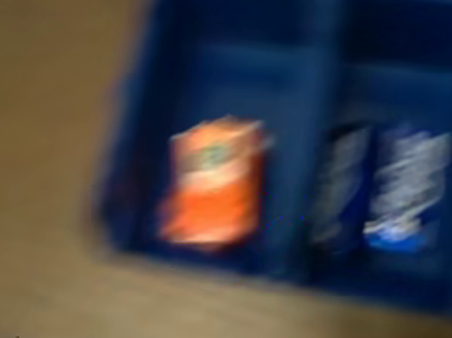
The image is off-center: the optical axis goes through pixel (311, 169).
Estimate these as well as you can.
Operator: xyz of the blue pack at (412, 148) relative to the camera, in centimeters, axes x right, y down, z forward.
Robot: (6.0, -1.2, 33.5)
